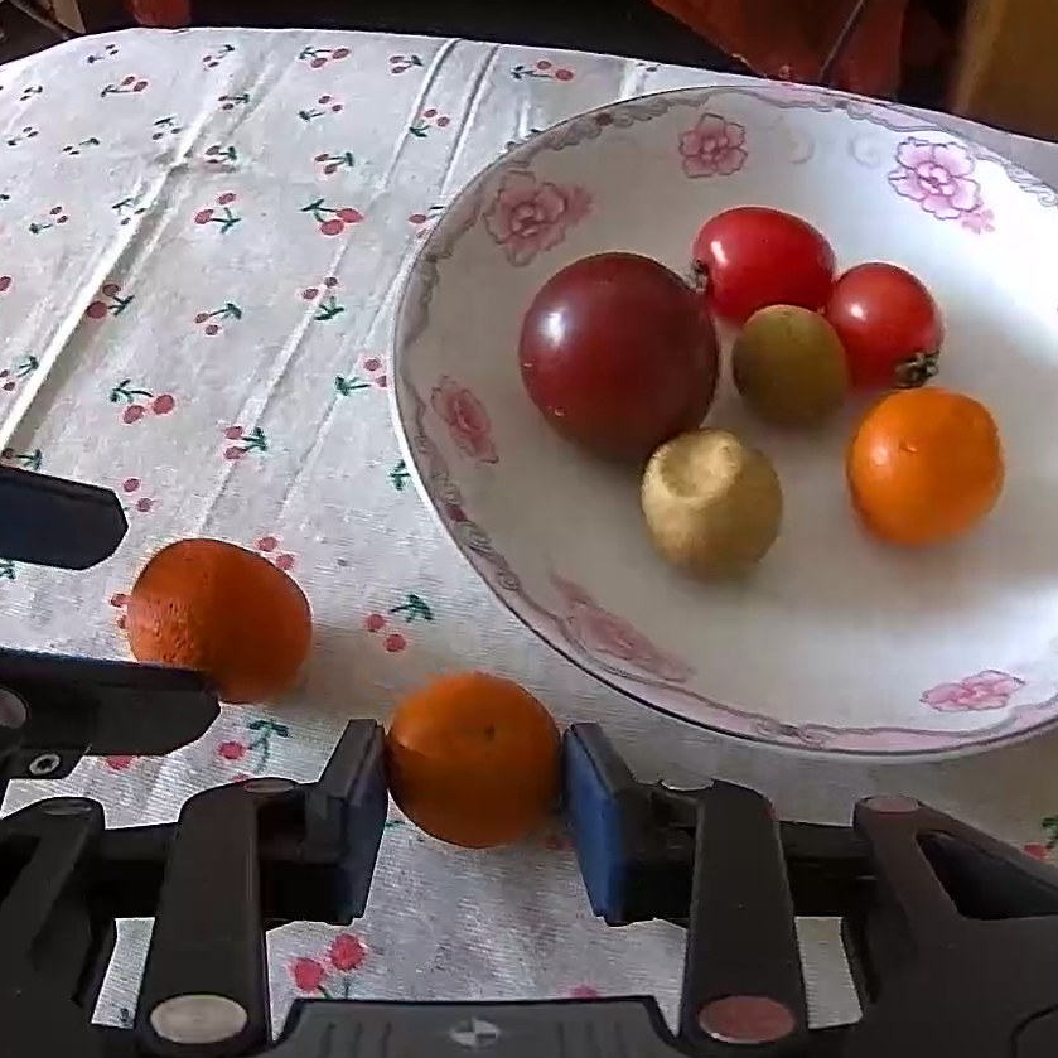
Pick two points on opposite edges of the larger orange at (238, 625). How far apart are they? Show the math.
Physical size: about 3.5 cm
Endpoints: (137, 577), (306, 658)
Size in pixels = sqrt((306 - 137)^2 + (658 - 577)^2) = 187 px
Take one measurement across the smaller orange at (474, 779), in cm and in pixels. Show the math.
Physical size: about 2.7 cm
Endpoints: (474, 672), (474, 849)
Size in pixels = 849 - 672 = 177 px
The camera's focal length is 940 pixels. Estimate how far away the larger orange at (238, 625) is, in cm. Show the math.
Distance from the camera = focal length * physical size / size in pixels = 940 * 3.5 / 187 = 17.6 cm
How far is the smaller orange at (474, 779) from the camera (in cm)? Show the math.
Distance from the camera = focal length * physical size / size in pixels = 940 * 2.7 / 177 = 14.3 cm
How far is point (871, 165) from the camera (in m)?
0.225
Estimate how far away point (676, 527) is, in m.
0.170
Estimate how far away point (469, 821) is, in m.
0.134
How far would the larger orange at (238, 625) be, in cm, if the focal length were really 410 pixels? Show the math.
Distance from the camera = focal length * physical size / size in pixels = 410 * 3.5 / 187 = 7.7 cm
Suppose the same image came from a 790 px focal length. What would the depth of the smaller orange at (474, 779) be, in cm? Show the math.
Distance from the camera = focal length * physical size / size in pixels = 790 * 2.7 / 177 = 12.1 cm
